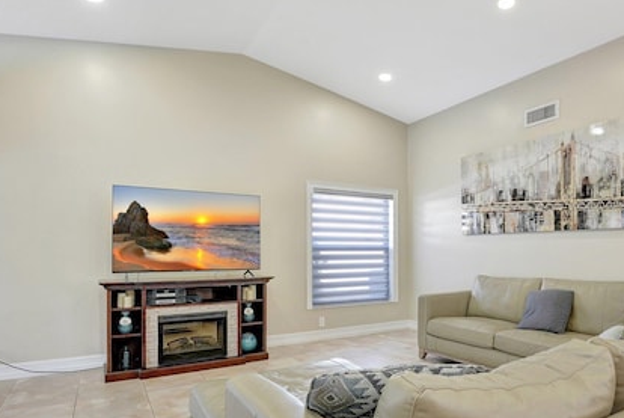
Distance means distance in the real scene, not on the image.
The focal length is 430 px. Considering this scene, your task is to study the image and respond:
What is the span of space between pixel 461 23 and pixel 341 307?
346 centimetres

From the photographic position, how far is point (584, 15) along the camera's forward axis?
11.3 feet

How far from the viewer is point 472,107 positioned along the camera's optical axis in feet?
16.7

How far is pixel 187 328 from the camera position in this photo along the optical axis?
4.33 m

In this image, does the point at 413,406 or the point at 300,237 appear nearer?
the point at 413,406

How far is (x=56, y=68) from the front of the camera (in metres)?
4.39

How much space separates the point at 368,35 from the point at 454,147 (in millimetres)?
1846

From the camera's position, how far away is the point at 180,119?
4.81 metres

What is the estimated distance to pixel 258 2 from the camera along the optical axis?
400cm

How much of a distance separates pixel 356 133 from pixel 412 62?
4.51 feet

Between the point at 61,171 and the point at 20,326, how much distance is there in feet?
4.87

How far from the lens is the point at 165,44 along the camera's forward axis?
4.74 metres

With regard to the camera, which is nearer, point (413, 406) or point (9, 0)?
point (413, 406)

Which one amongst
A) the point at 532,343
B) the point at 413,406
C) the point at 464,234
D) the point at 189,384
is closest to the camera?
the point at 413,406

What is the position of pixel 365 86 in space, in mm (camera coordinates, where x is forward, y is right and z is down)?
(5321, 675, -1468)

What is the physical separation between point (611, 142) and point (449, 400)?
3734mm

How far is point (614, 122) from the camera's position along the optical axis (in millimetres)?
3608

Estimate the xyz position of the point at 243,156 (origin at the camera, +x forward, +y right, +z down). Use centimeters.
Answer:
(507, -77, -59)

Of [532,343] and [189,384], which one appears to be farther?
[189,384]

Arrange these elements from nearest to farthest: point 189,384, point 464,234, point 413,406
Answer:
point 413,406
point 189,384
point 464,234

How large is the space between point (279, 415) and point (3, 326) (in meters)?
3.92

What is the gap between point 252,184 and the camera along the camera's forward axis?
5071 millimetres

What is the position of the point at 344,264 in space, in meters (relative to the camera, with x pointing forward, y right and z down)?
(5.56, 0.44, 0.75)
